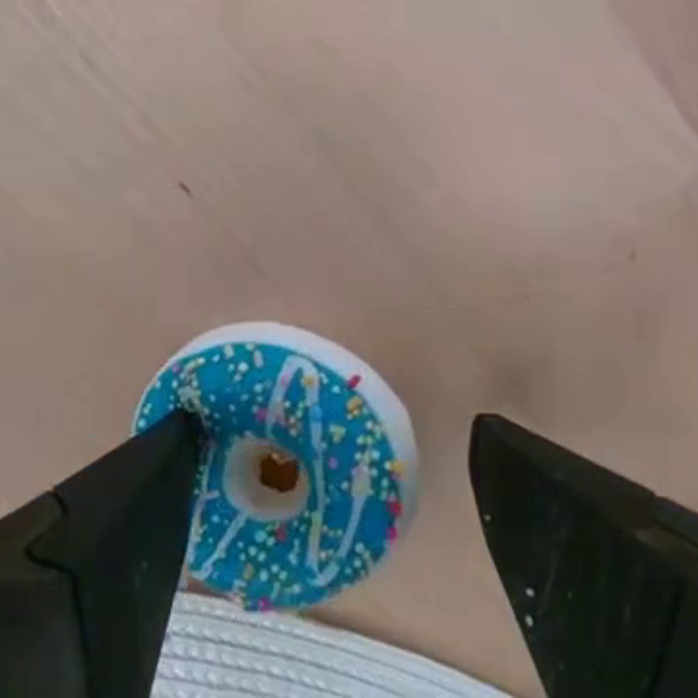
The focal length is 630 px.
L/R offset to the blue sprinkled donut at (x=276, y=468): Left: 11 millimeters.
viewer distance to the blue sprinkled donut at (x=276, y=468): 107 millimeters.
the blue sprinkled donut at (x=276, y=468) up/down from approach axis (gripper frame): Down: 1 millimeter.
